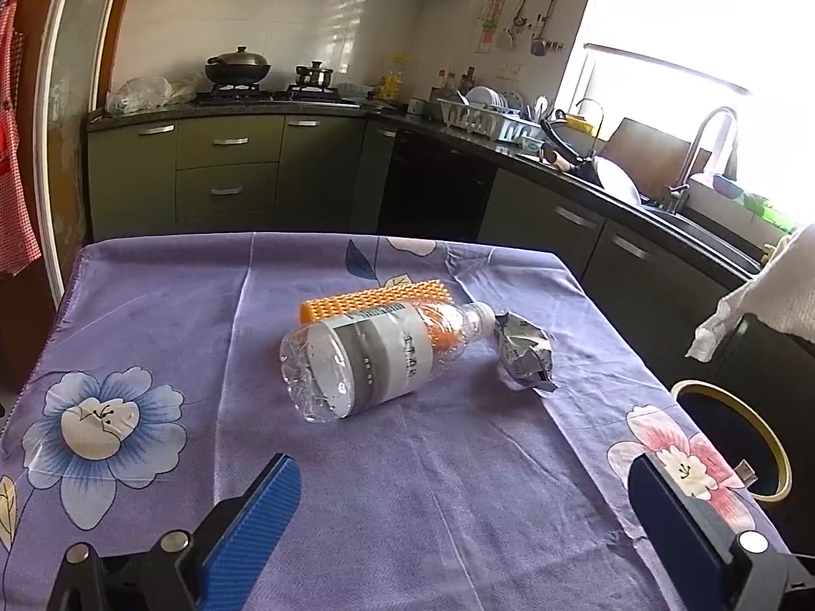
- Give your best guess for how wide the bottle near [349, 363] is. [m]
- 0.064 m
- Can you tell how far the bottle near [349, 363] is from the camera (m)?
- 0.245 m
